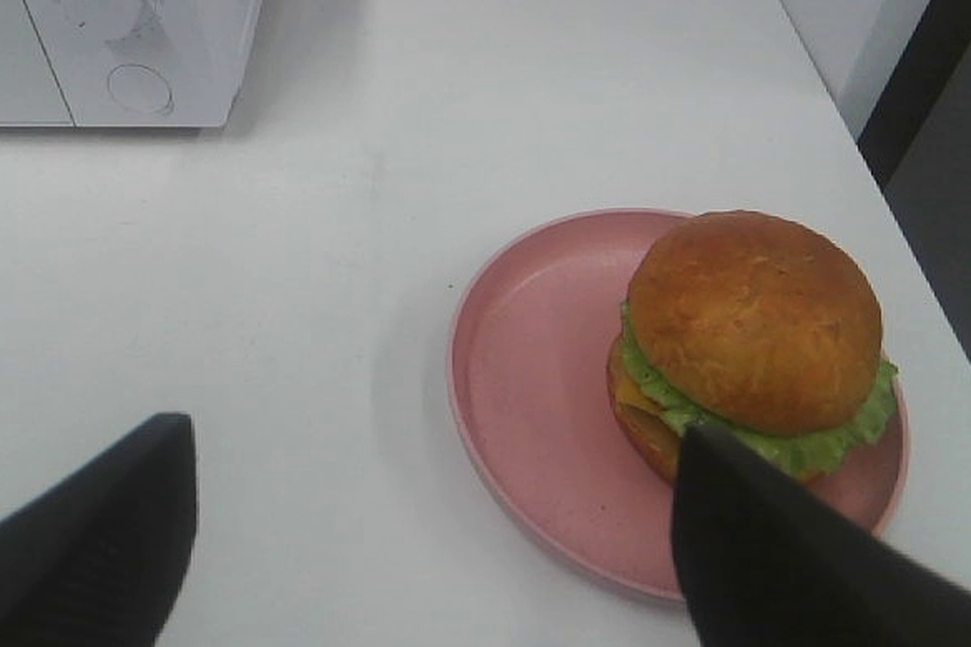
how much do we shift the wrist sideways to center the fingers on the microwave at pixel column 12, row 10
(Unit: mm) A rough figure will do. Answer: Left: 221 millimeters
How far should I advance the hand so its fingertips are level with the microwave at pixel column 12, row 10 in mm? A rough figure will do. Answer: 366 millimeters
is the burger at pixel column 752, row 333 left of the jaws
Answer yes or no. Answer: No
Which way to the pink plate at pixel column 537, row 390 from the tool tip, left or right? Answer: Right
